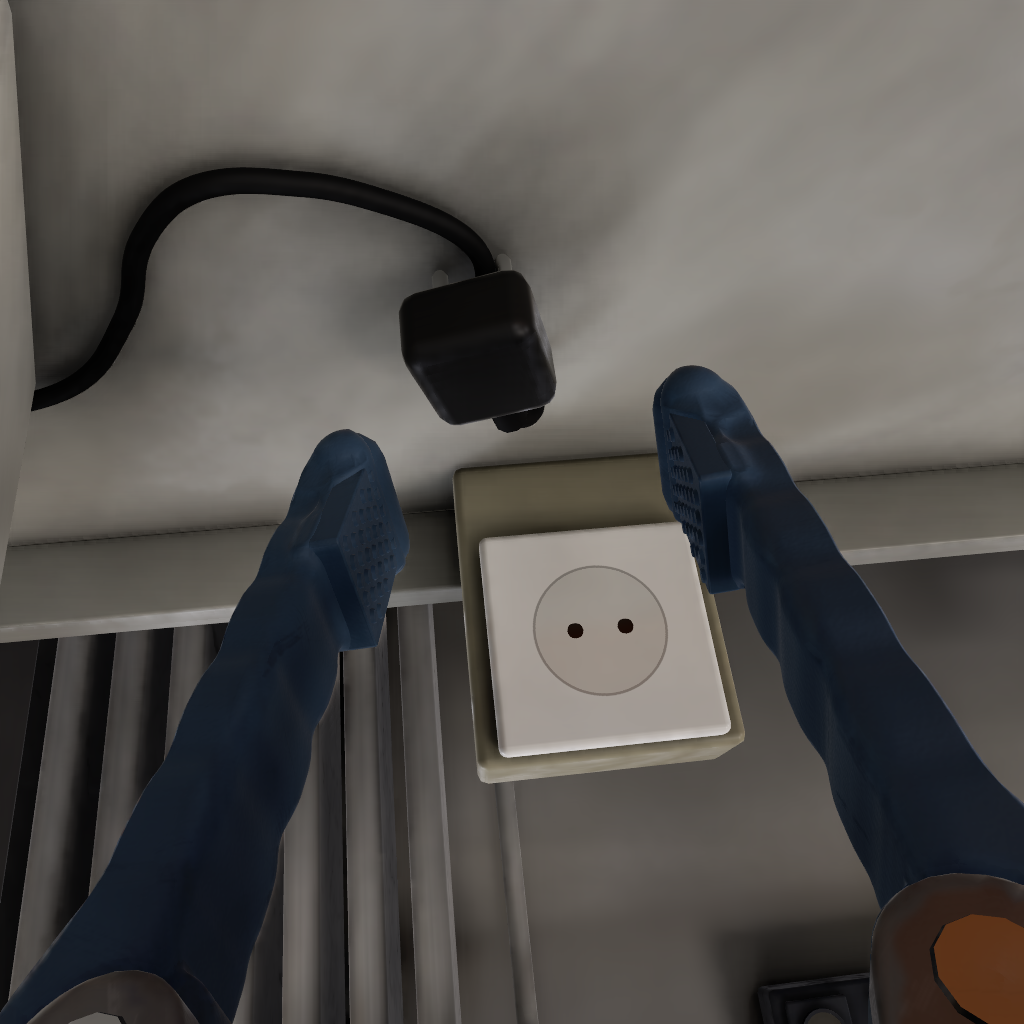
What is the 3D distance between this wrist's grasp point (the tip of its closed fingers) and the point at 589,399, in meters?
0.139

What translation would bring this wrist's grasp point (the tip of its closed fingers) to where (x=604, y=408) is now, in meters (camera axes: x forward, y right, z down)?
(0.139, 0.033, -0.031)

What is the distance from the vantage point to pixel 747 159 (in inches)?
8.40

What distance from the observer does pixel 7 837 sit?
405 millimetres

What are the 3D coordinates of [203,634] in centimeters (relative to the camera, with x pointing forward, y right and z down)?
(75.6, -28.7, 11.4)

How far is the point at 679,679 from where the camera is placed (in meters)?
0.296

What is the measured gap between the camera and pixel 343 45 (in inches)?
6.84

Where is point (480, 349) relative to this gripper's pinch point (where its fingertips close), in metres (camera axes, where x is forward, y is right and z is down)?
(0.028, -0.011, -0.032)

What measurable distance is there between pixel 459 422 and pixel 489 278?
44 millimetres

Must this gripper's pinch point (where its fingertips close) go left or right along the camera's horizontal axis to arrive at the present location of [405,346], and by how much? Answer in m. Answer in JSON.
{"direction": "left", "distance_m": 0.030}

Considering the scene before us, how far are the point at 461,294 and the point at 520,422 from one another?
0.053 meters

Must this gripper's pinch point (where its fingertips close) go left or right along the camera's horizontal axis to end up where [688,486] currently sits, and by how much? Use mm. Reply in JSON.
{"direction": "right", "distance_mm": 30}

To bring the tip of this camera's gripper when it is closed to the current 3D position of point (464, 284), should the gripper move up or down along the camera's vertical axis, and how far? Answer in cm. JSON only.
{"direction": "up", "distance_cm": 5.0}

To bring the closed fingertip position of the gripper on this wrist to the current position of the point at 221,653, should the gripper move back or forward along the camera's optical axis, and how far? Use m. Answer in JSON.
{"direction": "back", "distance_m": 0.053}

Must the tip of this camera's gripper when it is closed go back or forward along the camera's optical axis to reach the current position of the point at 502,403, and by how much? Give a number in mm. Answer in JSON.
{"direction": "forward", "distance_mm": 51}

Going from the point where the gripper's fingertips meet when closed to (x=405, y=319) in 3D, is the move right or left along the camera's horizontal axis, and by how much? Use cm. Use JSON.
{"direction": "left", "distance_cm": 3.0}

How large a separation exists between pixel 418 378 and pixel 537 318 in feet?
0.115

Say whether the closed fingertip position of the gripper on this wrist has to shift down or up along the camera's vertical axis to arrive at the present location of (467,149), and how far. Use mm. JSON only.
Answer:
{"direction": "up", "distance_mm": 81}

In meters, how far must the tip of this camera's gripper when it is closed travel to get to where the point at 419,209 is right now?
0.081

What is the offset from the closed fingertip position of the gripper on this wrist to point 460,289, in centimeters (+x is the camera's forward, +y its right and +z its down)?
(3.2, -1.6, -4.8)
